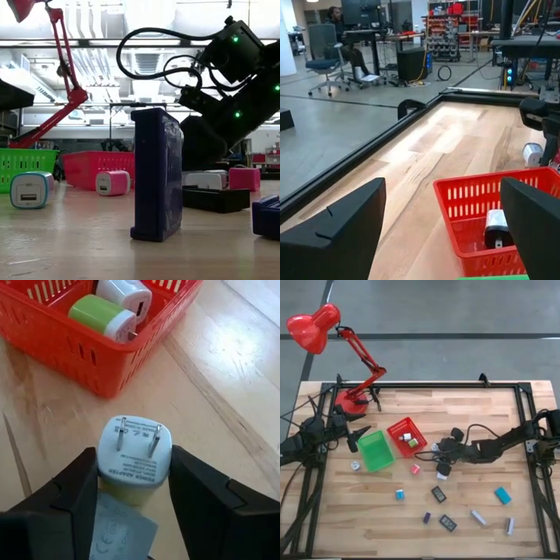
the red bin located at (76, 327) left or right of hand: left
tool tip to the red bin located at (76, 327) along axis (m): 0.02
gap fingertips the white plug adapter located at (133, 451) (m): 0.01
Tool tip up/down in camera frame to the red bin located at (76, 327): up
